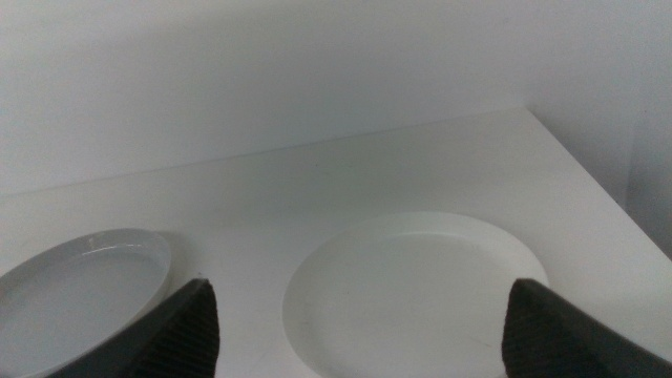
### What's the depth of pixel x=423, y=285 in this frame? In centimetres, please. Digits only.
35.8

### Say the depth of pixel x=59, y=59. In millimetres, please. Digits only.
588

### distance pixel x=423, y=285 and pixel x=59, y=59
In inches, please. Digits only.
20.5

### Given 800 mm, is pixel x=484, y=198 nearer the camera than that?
Yes

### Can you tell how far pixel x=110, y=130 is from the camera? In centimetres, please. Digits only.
63.4

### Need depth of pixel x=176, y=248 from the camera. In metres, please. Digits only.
0.476

